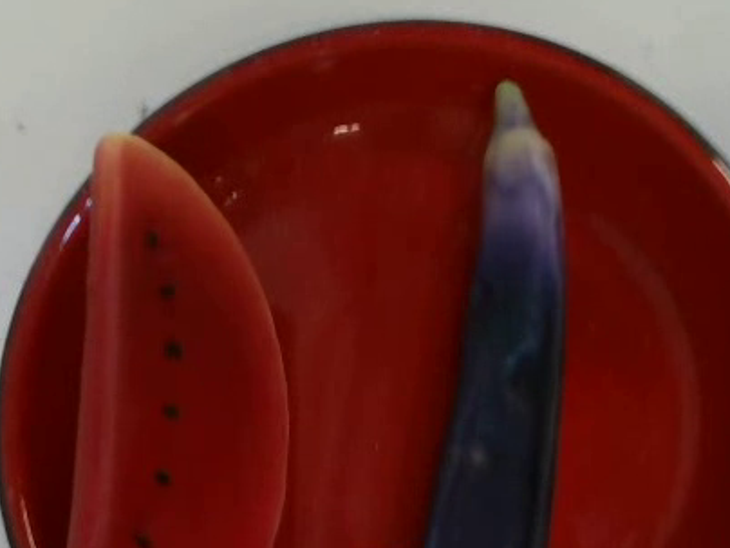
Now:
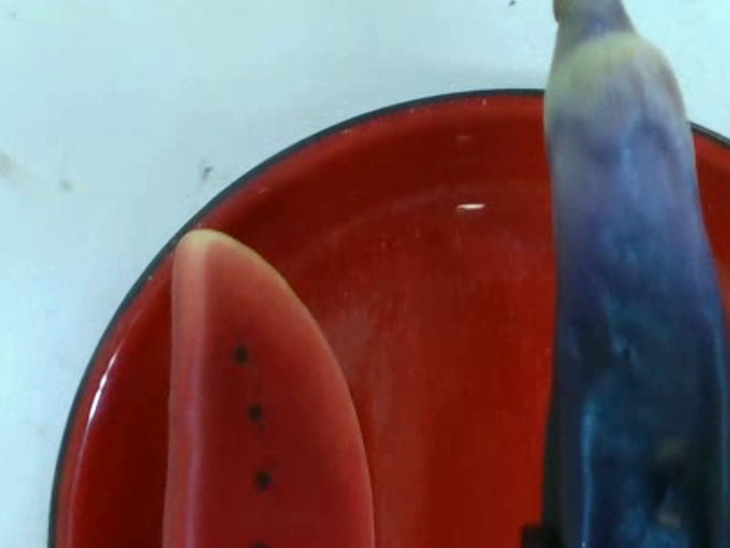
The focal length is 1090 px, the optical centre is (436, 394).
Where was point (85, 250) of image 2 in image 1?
[37, 183]
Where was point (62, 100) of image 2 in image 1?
[17, 54]
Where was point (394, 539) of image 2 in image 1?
[309, 425]
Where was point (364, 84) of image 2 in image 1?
[283, 29]
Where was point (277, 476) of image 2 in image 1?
[187, 349]
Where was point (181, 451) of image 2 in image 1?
[96, 317]
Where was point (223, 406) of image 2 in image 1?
[134, 282]
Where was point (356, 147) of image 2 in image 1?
[266, 74]
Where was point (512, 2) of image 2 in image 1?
out of view
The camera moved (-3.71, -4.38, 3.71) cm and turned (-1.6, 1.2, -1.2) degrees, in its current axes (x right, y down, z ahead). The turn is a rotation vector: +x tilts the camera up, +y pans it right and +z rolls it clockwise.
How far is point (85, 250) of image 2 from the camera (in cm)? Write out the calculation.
Same point in image 1: (37, 183)
Lens distortion: small
Corrected for the turn = (37, 183) rotated by (1.6, -1.2, 1.2) degrees = (13, 141)
Parallax in y = 141 - 250 = -109 px
Pixels from centre = 141 - 394 = -253 px
Depth = (focal length * move down - pixels from centre * move ahead) / parallax = (1090 * (-4.38) - (-253) * 3.71) / (-109) = (-4774.2 - (-938.63)) / (-109) = -3835.57 / (-109) = 35.2 cm
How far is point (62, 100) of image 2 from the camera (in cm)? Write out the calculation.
Same point in image 1: (17, 54)
Lens distortion: small
Corrected for the turn = (17, 54) rotated by (1.6, -1.2, 1.2) degrees = (-6, 8)
Parallax in y = 8 - 100 = -92 px
Pixels from centre = 8 - 394 = -386 px
Depth = (focal length * move down - pixels from centre * move ahead) / parallax = (1090 * (-4.38) - (-386) * 3.71) / (-92) = (-4774.2 - (-1432.06)) / (-92) = -3342.14 / (-92) = 36.3 cm
